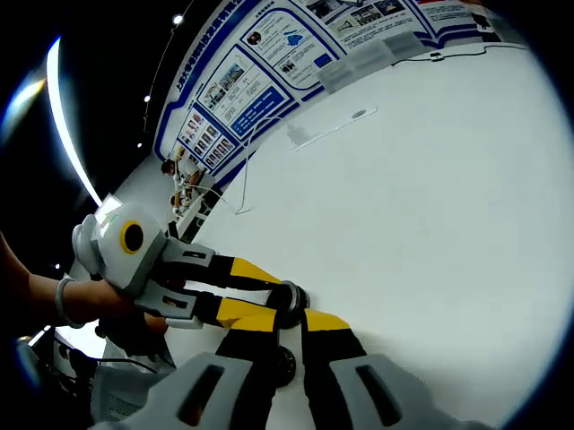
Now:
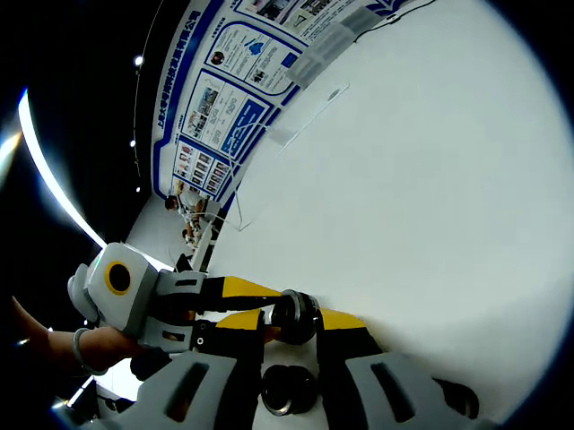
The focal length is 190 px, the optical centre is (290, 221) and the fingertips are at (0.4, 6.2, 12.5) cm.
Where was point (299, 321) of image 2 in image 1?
[292, 310]
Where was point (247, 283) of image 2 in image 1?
[254, 267]
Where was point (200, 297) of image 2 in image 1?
[207, 271]
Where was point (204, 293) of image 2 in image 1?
[211, 267]
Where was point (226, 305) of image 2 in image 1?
[229, 282]
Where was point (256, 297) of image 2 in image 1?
[260, 281]
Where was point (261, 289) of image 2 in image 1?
[265, 275]
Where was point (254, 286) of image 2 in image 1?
[259, 270]
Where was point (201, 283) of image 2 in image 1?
[210, 258]
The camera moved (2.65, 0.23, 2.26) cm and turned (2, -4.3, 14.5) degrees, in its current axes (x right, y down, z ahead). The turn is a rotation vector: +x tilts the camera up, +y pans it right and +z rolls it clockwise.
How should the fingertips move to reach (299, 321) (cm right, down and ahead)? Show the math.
In image 1: (292, 310)
Lens distortion: too large to triangulate
Depth ≈ 11.5 cm
Right of the camera ≈ 0.6 cm
Down from the camera ≈ 6.7 cm
From the fingertips = (right, down, depth) − fingertips = (0.6, 6.7, 11.5) − (0.4, 6.2, 12.5) = (0.2, 0.5, -1.0) cm
Between the fingers? yes
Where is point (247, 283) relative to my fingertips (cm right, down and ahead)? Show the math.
In image 1: (254, 267)
Lens distortion: small
Corrected for the turn = (254, 267) rotated by (-2, 4.3, -14.5) degrees = (282, 279)
Parallax in x = 282 − 247 = 35 px
Pixels from centre = 282 − 290 = -8 px
Depth = (focal length × move right − pixels from centre × move ahead) ÷ parallax = (190 × 2.65 − (-8) × 2.26) ÷ 35 = (503.5 − (-18.08)) ÷ 35 = 521.58 ÷ 35 = 14.9 cm
Right of the camera ≈ -3.5 cm
Down from the camera ≈ 5.2 cm
From the fingertips = (right, down, depth) − fingertips = (-3.5, 5.2, 14.9) − (0.4, 6.2, 12.5) = (-3.9, -1.0, 2.4) cm
Between the fingers? no
